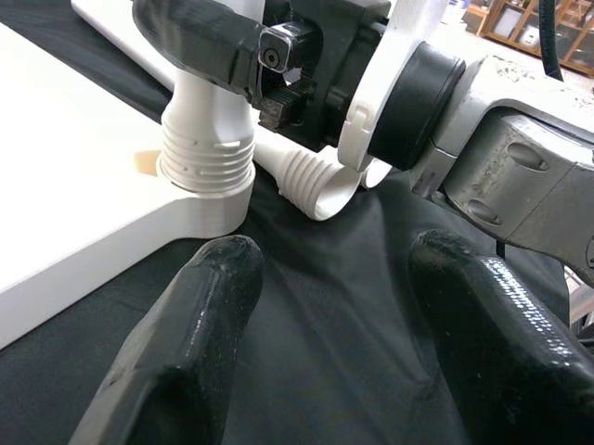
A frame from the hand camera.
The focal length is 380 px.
Q: Between the spot at pixel (30,304) and the spot at pixel (144,108), which is further from where the shot was taken?
[A] the spot at pixel (30,304)
[B] the spot at pixel (144,108)
A: [B]
Q: Which has the larger depth value, the spot at pixel (207,24) or the spot at pixel (266,218)?
[A] the spot at pixel (207,24)
[B] the spot at pixel (266,218)
A: [B]
Q: distance from the spot at pixel (216,297) to the spot at pixel (144,108)?
[A] 17.9in
[B] 10.6in
A: [B]
Q: How far does the camera sit from the spot at pixel (264,365)?
[A] 48.2in
[B] 25.9in
[C] 7.5in
[D] 13.9in
A: [C]
Q: Distance of the spot at pixel (216,297) from the lens?
[A] 2.7in
[B] 1.3in
[C] 0.6in
[D] 5.8in
A: [A]
